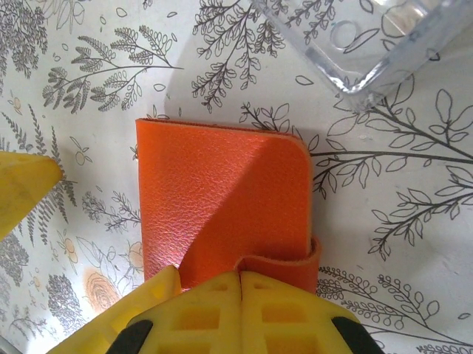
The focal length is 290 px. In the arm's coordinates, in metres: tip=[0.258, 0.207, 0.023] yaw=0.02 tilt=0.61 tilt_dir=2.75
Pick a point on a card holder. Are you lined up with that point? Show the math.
Card holder: pixel (222, 192)
Where the gripper would land if lowered straight down: (266, 264)
Error right in the picture ≈ -0.009 m
Error up in the picture ≈ 0.030 m
Picture right, in the arm's axes = (cos(yaw), sin(yaw)) = (cos(0.02), sin(0.02)) = (1.000, 0.020)
Picture up, in the arm's axes = (-sin(yaw), cos(yaw)) = (-0.020, 1.000)
Move = error right · picture right + error up · picture up = -0.009 · (1.000, 0.020) + 0.030 · (-0.020, 1.000) = (-0.010, 0.030) m
New position = tip + move = (0.258, 0.207) + (-0.010, 0.030) = (0.248, 0.237) m
Length of the move = √((-0.010)² + 0.030²) = 0.032 m
Lined up (within 0.02 m)? 0.032 ≥ 0.02, so no
